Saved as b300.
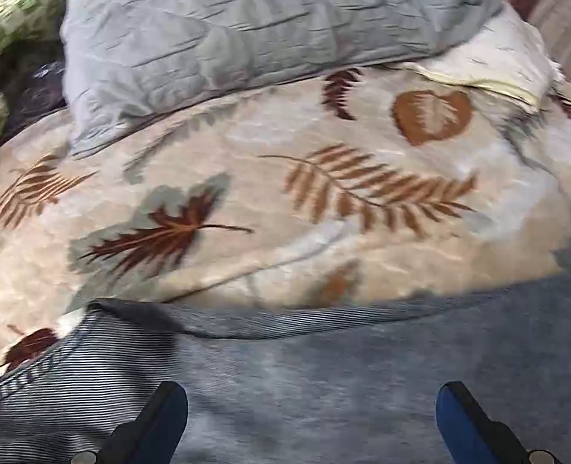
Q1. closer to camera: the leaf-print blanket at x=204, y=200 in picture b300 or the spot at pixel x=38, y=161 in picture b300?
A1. the leaf-print blanket at x=204, y=200 in picture b300

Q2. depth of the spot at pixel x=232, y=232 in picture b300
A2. 10.5 in

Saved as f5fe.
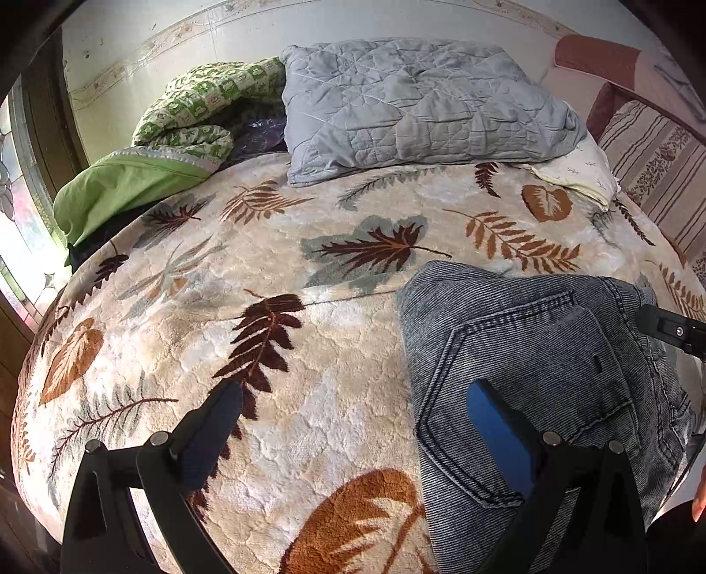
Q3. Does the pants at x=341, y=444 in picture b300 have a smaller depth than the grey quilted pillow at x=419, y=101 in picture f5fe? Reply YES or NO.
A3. YES

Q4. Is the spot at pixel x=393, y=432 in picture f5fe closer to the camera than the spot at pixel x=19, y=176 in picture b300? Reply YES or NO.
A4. YES

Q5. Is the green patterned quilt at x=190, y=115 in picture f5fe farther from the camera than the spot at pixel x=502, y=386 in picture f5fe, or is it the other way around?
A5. the green patterned quilt at x=190, y=115 in picture f5fe

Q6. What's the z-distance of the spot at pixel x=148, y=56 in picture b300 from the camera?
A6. 15.1 in

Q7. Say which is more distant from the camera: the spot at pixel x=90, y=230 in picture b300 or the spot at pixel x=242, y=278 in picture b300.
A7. the spot at pixel x=90, y=230 in picture b300

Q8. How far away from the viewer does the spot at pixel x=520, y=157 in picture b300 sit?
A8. 10.9 in

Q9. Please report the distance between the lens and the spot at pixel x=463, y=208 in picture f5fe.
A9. 13.2 in

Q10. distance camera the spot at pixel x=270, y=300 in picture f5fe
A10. 8.9 in

